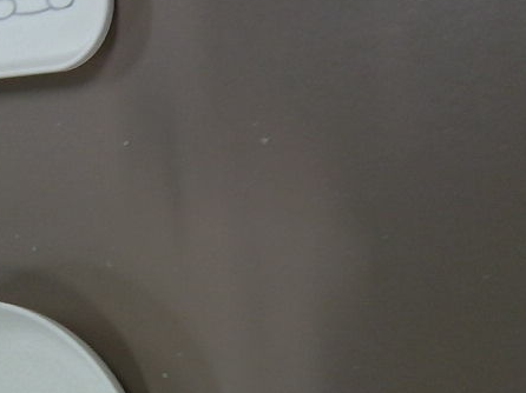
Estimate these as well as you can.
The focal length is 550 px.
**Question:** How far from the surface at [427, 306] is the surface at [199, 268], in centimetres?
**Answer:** I get 11.3 centimetres.

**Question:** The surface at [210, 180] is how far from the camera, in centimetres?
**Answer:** It's roughly 27.8 centimetres from the lens.

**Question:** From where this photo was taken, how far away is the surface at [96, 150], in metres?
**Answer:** About 0.298 metres from the camera.

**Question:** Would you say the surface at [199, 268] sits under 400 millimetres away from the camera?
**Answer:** yes

